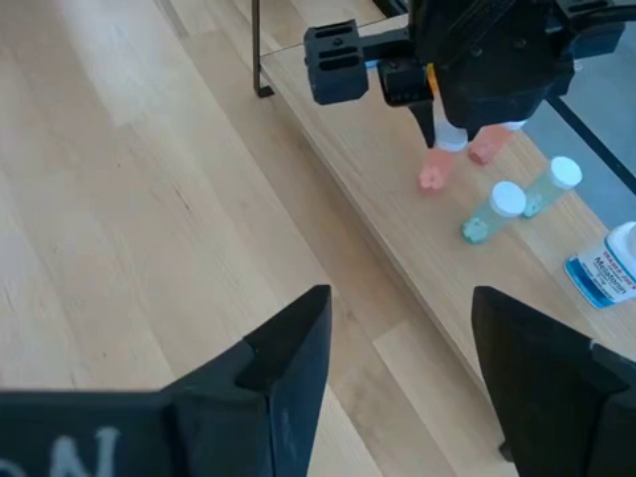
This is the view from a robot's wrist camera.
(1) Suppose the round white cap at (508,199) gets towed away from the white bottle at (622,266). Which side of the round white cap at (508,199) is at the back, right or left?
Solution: right
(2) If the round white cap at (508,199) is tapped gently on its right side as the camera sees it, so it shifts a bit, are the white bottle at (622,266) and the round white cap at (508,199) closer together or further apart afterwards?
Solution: further apart
